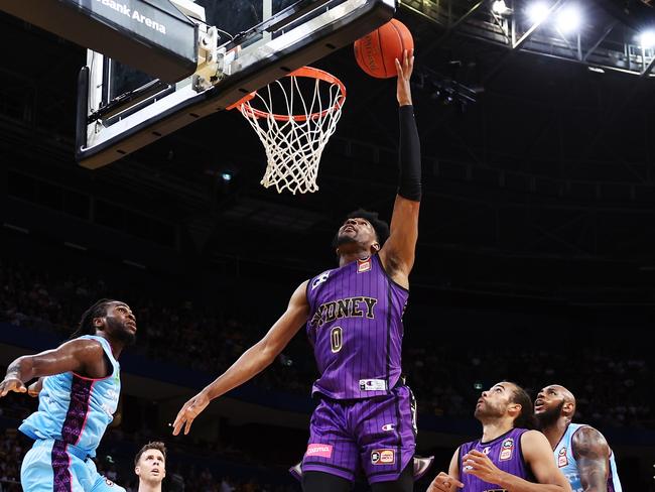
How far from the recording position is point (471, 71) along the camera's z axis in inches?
824

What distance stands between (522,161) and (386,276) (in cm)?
1977

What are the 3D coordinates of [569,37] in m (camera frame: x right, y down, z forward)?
(4.64, -3.99, 20.02)

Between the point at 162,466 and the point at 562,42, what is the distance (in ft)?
46.7

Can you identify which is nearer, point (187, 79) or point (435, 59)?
point (187, 79)

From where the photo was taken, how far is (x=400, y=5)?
17.0 meters

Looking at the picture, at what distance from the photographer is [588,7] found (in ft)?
64.1

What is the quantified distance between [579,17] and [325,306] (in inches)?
633

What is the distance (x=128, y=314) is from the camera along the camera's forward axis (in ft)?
21.3

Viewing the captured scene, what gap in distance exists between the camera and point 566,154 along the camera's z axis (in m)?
24.6

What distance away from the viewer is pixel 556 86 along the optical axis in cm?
2250

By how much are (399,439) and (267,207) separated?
20070mm

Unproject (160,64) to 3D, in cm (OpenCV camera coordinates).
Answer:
(-91, -99, 568)

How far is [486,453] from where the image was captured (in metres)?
5.63

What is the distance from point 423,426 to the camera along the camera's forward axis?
24.2 metres

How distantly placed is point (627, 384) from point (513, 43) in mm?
11842

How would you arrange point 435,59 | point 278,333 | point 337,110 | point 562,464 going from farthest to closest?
point 435,59 → point 337,110 → point 562,464 → point 278,333

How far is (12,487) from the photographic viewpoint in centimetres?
1535

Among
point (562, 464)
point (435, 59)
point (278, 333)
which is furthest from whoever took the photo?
point (435, 59)

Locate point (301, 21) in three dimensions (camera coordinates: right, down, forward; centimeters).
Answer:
(-15, -127, 591)

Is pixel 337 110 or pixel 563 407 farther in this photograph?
pixel 337 110

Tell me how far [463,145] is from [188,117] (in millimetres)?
16825

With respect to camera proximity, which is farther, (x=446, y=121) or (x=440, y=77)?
(x=446, y=121)
